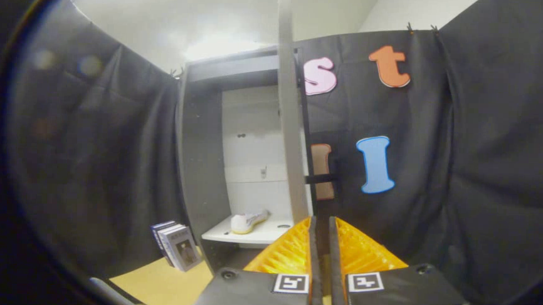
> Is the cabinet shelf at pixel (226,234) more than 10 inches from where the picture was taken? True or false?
true
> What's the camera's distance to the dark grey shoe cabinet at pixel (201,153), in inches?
roughly 26.9 inches
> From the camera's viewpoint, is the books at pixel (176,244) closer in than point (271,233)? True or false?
false
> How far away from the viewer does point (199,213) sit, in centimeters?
roughly 60.9 centimeters
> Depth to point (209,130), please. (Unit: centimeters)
roughly 73.1 centimeters
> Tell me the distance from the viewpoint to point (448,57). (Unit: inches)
roughly 22.8 inches
